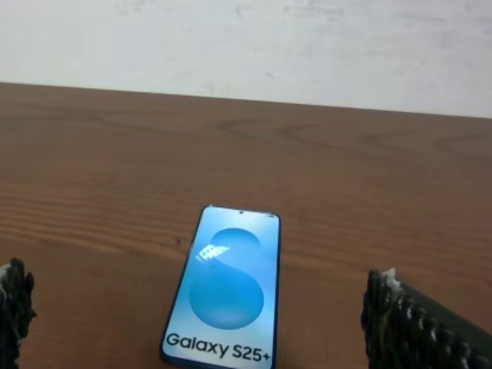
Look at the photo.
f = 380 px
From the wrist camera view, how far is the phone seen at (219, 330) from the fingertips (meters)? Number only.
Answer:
0.19
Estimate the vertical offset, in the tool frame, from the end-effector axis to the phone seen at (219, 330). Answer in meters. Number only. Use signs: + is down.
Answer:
0.15
